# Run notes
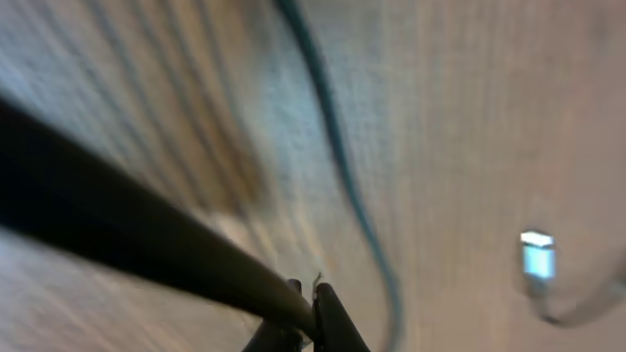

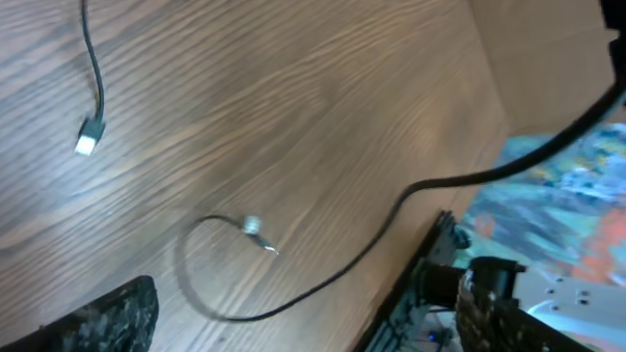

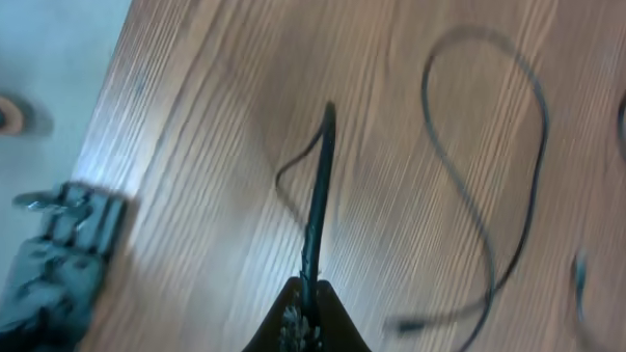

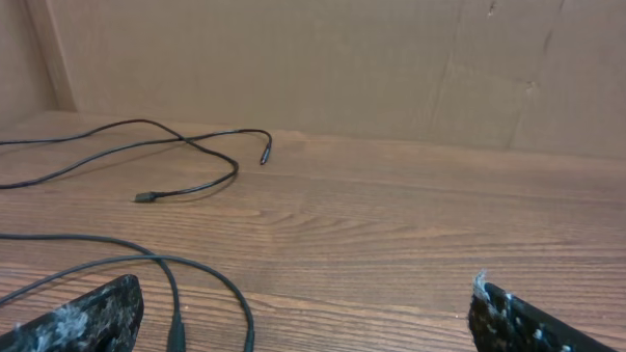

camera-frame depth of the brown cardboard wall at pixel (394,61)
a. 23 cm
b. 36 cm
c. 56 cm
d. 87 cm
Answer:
c
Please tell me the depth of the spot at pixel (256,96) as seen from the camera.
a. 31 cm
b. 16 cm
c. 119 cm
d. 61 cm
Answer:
d
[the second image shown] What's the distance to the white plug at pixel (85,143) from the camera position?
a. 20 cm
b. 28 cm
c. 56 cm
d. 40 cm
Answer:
b
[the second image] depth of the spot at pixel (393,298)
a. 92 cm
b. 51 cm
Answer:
b
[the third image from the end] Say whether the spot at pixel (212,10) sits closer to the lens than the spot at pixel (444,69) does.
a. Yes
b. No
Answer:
a
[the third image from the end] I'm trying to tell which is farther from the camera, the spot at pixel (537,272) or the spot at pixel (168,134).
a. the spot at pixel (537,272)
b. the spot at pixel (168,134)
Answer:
a
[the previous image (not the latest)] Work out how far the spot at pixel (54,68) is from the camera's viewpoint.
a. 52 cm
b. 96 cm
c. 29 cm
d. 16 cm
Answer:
b
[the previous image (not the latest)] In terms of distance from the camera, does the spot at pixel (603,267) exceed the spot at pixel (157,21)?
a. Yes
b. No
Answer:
a
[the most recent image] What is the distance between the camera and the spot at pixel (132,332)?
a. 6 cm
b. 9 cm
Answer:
b
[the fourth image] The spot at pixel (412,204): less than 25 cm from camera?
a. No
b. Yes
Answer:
a
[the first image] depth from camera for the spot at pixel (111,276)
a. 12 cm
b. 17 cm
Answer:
a
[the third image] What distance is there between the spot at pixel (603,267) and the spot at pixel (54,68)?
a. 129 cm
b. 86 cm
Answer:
a
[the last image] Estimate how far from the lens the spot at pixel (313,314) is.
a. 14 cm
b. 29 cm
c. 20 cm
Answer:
b
